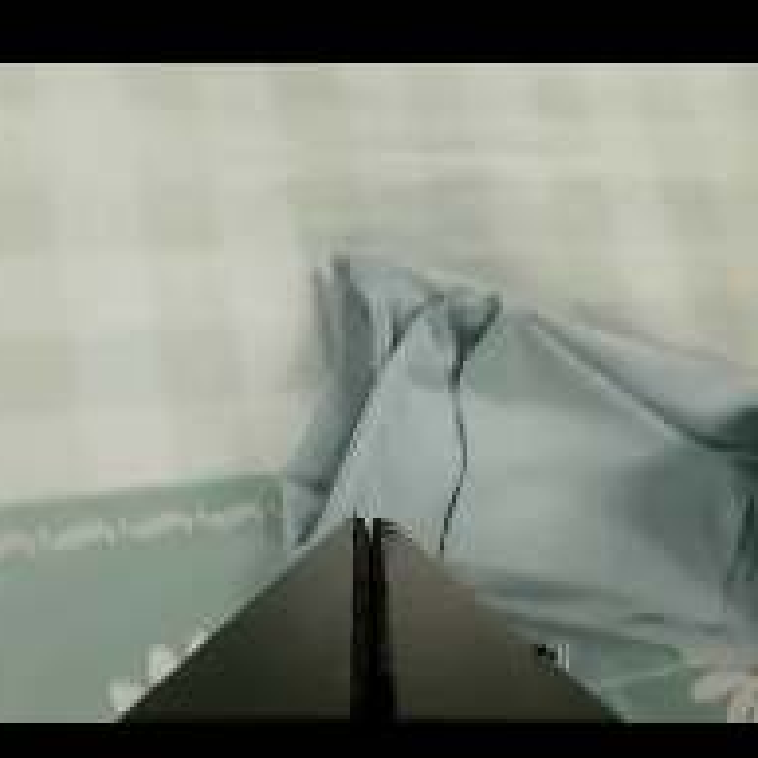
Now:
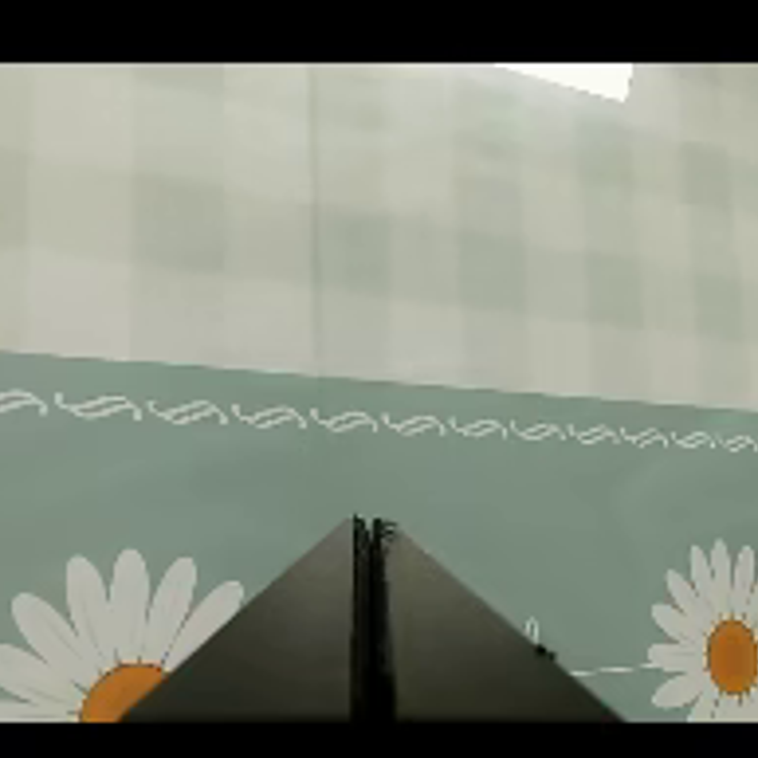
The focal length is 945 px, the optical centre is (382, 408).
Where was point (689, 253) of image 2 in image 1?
[682, 281]
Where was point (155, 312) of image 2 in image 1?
[193, 443]
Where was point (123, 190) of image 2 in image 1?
[153, 346]
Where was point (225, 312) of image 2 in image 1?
[253, 431]
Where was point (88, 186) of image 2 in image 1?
[124, 350]
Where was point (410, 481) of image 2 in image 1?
[435, 545]
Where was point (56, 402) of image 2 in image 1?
[124, 535]
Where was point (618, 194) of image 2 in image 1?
[604, 242]
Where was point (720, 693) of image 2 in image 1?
out of view
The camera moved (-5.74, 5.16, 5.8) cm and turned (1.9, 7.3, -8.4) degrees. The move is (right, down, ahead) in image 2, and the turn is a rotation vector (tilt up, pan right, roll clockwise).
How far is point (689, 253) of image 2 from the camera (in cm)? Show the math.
Same point in image 1: (682, 281)
Lens distortion: small
Corrected for the turn = (682, 281) rotated by (-1.9, -7.3, 8.4) degrees = (566, 351)
Disparity in x = 566 − 689 = -123 px
Pixels from centre = 566 − 382 = 184 px
Depth = (focal length × move right − pixels from centre × move ahead) / disparity = (945 × (-5.74) − 184 × 5.8) / (-123) = (-5424.3 − 1067.2) / (-123) = -6491.5 / (-123) = 52.8 cm
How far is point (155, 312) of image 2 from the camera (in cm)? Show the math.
Same point in image 1: (193, 443)
Lens distortion: small
Corrected for the turn = (193, 443) rotated by (-1.9, -7.3, 8.4) degrees = (58, 438)
Disparity in y = 438 − 312 = 126 px
Pixels from centre = 438 − 408 = 30 px
Depth = (focal length × move down − pixels from centre × move ahead) / disparity = (945 × 5.16 − 30 × 5.8) / 126 = (4876.2 − 174) / 126 = 4702.2 / 126 = 37.3 cm
